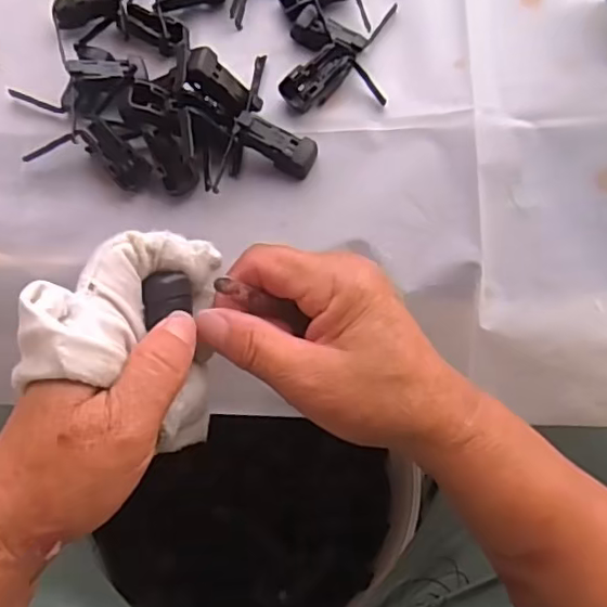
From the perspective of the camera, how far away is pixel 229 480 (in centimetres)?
52.9

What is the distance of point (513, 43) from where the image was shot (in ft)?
1.276

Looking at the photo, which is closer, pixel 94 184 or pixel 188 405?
pixel 188 405

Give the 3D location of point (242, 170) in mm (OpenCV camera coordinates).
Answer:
(-36, -78, 373)

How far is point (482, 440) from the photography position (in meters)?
0.257

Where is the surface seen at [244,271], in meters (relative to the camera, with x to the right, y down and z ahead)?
(-0.024, -0.013, 0.261)

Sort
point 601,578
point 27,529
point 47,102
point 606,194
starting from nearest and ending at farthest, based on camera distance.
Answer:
point 27,529 < point 601,578 < point 606,194 < point 47,102

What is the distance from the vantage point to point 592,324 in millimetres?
332

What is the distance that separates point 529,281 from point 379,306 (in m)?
0.133

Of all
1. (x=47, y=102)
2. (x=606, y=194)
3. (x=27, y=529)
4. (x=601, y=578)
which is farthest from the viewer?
(x=47, y=102)

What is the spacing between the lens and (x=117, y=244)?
9.92 inches

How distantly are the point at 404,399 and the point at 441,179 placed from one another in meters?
0.159

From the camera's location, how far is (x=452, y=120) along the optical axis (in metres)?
0.368

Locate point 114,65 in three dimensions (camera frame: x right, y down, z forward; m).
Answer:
(-0.112, -0.141, 0.374)

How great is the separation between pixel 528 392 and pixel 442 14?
0.240 meters

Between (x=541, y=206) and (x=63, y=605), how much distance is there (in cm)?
37.4

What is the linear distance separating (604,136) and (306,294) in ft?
0.734

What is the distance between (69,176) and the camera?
375 millimetres

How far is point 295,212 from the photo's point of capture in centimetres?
36.0

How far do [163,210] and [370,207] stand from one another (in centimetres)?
11.9

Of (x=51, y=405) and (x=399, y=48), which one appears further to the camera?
(x=399, y=48)

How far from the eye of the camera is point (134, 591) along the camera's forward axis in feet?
1.685
